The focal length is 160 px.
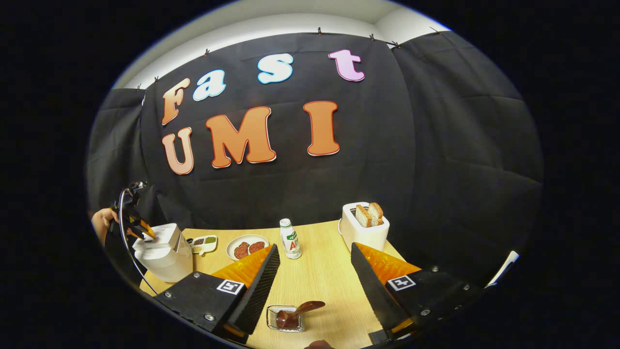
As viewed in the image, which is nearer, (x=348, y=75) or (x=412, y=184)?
(x=348, y=75)

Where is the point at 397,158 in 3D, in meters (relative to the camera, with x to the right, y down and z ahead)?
(0.476, -0.124, 0.761)

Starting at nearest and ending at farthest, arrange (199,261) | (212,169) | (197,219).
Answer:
(199,261), (212,169), (197,219)

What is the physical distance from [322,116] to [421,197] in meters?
0.743

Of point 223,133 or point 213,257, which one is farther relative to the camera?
point 223,133

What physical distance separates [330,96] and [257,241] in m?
0.854

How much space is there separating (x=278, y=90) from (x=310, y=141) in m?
0.341

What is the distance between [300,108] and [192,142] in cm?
64.5

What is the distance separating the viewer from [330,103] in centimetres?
66.5

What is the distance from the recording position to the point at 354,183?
0.789 m

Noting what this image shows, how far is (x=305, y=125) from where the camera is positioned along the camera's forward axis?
27.29 inches

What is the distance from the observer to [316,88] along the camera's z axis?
2.121 ft

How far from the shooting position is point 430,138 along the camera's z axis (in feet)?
2.025

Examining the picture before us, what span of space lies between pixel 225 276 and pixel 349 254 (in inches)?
20.84

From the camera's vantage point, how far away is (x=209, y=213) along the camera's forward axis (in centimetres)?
81.0

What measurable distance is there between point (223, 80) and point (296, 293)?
3.661 ft

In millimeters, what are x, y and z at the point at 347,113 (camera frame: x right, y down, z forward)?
(174, -362, 689)

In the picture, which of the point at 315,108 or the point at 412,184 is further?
the point at 412,184

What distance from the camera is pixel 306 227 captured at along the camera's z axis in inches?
28.97

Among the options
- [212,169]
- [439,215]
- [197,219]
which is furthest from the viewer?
[197,219]

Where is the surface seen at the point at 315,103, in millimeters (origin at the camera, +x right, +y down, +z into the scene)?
(19, -403, 661)

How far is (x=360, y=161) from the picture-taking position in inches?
29.81

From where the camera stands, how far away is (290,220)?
2.753 feet
